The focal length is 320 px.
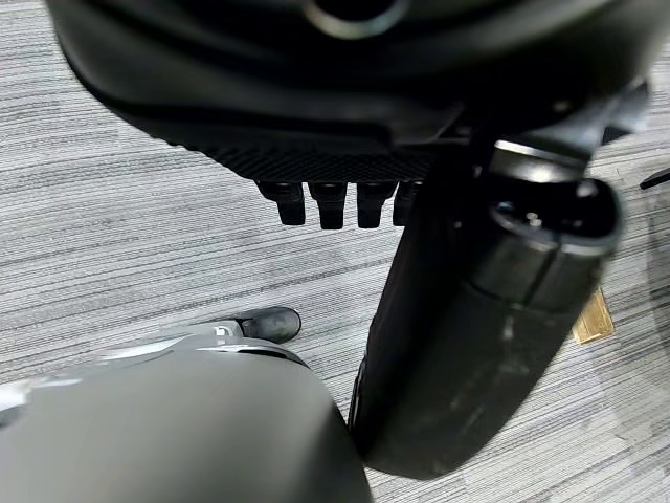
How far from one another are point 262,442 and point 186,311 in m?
0.55

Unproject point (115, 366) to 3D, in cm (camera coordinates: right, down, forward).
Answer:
(-9.2, 4.0, 12.4)

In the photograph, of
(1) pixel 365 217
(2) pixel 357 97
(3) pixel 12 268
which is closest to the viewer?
(2) pixel 357 97

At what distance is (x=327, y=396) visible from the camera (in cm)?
12.0

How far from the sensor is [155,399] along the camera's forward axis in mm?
137

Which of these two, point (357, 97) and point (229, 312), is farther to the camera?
point (229, 312)

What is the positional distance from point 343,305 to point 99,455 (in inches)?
20.49

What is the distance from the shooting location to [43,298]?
0.54 m

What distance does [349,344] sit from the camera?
612mm

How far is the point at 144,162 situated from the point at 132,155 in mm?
26

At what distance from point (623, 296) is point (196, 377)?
96.8 centimetres

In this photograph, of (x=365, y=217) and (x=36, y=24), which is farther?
(x=36, y=24)

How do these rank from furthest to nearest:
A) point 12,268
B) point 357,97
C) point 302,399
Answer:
point 12,268 > point 302,399 > point 357,97

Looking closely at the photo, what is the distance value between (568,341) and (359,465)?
2.652ft

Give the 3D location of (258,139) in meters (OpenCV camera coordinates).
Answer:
(-0.018, -0.024, 0.061)

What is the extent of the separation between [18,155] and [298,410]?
788mm

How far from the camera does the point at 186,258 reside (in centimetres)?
58.6

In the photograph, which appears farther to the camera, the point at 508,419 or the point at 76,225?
the point at 76,225

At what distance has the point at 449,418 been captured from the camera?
2.62 inches

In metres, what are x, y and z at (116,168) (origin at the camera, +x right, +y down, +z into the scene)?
(-0.437, -0.179, 0.590)

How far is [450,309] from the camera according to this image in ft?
0.18

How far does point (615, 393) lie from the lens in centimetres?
72.5

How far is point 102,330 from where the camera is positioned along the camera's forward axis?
54.4 centimetres
